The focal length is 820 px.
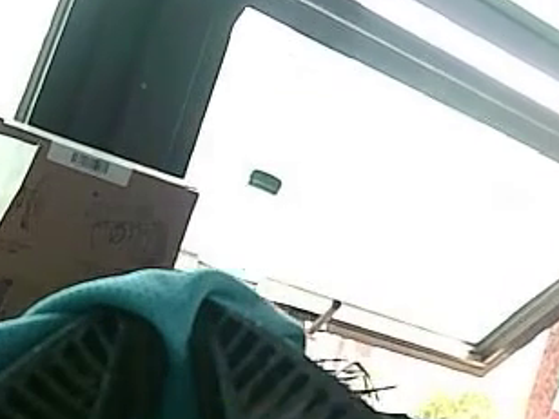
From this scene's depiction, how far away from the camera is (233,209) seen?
118.0cm

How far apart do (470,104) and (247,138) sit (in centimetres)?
35.9

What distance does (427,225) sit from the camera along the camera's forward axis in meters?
1.356

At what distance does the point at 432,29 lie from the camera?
1.258 meters

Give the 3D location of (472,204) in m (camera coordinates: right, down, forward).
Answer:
(0.314, -0.010, 1.386)

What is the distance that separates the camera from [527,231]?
145.7cm

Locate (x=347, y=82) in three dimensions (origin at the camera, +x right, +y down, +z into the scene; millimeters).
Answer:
(100, -187, 1217)

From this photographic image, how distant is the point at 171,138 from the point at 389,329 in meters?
0.569

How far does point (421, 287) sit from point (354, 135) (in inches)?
11.84

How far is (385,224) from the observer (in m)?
1.316

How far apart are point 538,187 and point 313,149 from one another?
0.447 metres

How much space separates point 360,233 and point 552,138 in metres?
0.355

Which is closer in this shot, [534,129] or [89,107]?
[89,107]

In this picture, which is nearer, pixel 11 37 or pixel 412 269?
pixel 11 37

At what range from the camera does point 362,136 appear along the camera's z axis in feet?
4.109

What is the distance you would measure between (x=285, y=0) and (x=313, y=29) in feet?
0.187

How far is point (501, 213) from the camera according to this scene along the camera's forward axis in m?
1.420

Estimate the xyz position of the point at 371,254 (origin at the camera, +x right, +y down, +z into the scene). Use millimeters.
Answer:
(143, 71, 1319)

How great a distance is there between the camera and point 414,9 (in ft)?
4.053

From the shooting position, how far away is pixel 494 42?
4.202ft
